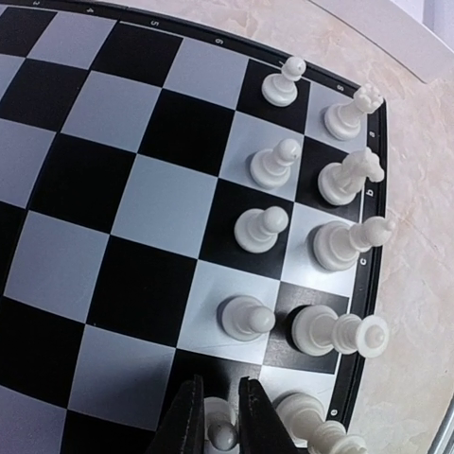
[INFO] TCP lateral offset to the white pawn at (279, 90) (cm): right: 2.6
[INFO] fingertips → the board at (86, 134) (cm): 10.2
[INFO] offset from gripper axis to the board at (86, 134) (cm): left: 5.0 / up: 6.7
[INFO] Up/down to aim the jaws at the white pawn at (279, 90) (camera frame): up
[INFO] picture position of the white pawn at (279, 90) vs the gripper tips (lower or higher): higher
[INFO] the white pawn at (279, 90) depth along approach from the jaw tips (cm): 8.1
